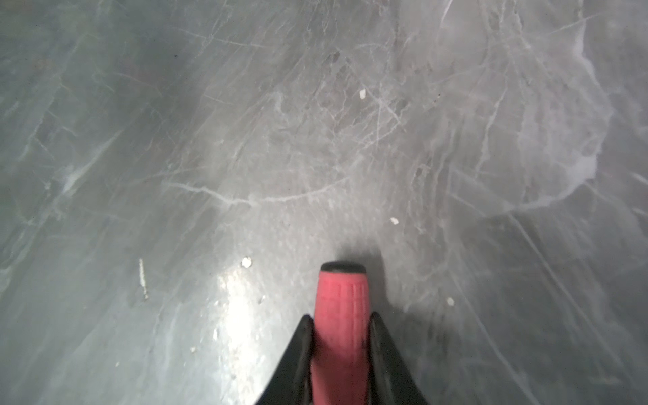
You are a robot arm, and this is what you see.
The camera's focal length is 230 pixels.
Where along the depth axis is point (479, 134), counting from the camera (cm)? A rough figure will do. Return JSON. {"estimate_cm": 11}
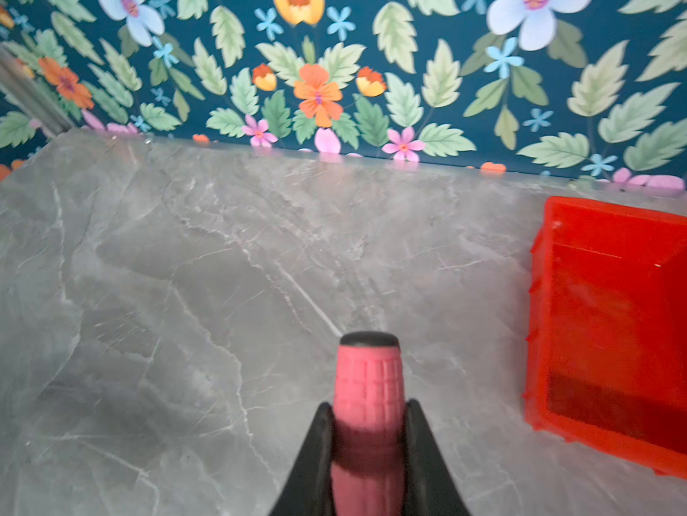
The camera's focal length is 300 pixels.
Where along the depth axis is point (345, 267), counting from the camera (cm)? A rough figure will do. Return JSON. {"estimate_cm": 34}
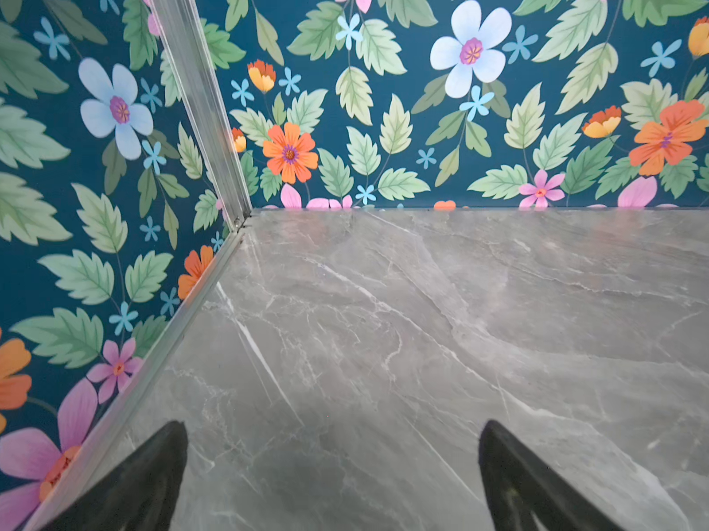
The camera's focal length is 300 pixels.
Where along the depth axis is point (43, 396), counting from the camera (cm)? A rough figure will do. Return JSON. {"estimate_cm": 23}
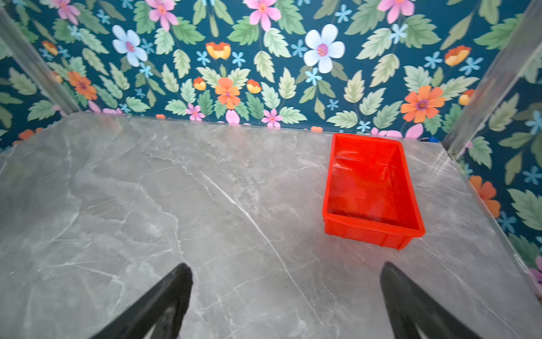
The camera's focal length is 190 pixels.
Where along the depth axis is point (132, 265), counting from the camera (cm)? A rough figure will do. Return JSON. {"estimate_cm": 29}
